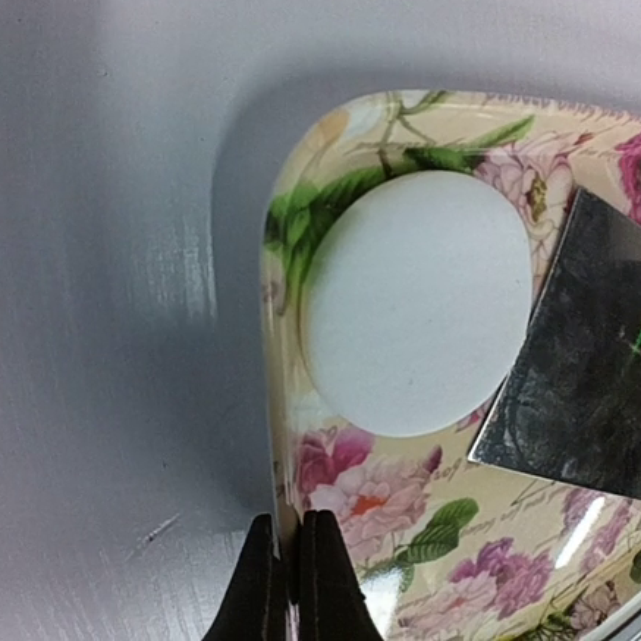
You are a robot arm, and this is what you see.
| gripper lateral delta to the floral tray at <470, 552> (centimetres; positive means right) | 4.9 |
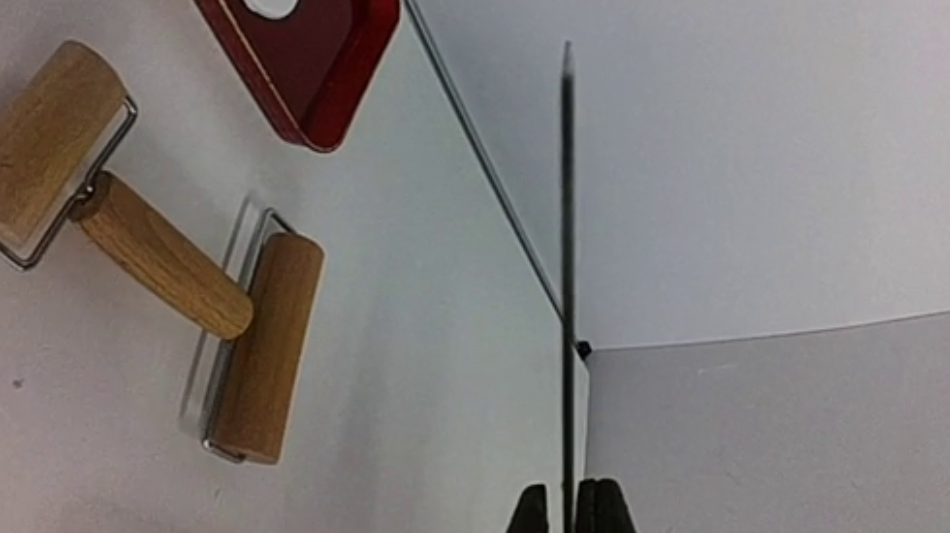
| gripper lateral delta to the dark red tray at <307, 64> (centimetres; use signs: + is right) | -15.0 |
